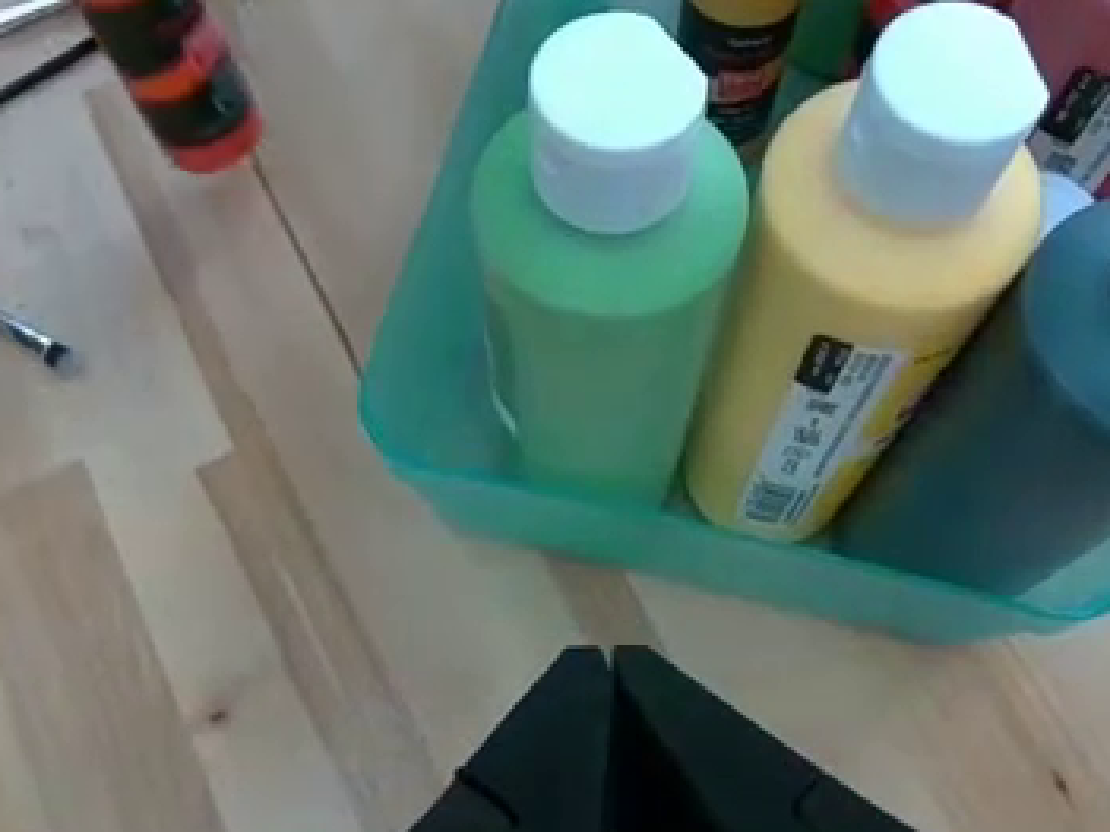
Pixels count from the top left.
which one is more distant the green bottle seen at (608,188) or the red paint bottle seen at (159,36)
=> the red paint bottle
